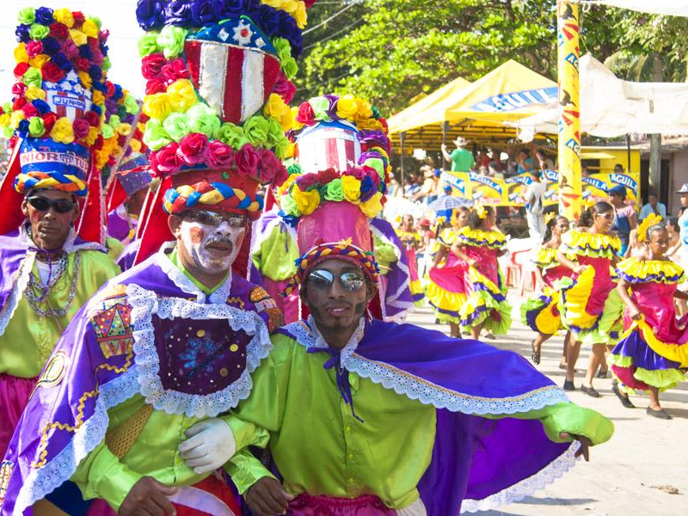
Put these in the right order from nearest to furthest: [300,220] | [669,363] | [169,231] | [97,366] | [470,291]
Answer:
[97,366] → [169,231] → [300,220] → [669,363] → [470,291]

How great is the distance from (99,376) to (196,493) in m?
0.56

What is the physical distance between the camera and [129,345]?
11.5ft

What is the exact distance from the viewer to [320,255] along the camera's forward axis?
3872mm

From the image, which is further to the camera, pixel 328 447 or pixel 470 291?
pixel 470 291

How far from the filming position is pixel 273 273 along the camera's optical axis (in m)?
7.05

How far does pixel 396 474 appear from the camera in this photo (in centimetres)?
382

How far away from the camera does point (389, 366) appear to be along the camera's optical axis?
386cm

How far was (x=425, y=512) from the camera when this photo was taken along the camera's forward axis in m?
4.06

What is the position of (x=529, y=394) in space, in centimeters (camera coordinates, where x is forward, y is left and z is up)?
(371, -71, -52)

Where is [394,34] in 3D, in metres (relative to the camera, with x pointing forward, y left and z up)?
(27.53, -1.43, 6.35)

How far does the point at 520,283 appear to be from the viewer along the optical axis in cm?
1886

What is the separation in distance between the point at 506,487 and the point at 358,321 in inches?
40.1

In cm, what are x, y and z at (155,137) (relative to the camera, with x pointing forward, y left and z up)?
(381, 74, 48)

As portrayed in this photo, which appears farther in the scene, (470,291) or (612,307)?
(470,291)

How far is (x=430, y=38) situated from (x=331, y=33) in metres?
12.2

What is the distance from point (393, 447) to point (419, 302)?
9.93 meters

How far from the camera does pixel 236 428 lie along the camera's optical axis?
11.7ft

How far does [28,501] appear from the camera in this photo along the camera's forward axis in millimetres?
3282

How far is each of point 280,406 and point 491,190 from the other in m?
18.3

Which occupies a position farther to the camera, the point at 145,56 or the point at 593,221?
the point at 593,221

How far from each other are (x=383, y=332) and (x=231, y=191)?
0.87 metres

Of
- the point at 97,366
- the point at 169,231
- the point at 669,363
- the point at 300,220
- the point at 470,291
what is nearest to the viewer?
the point at 97,366
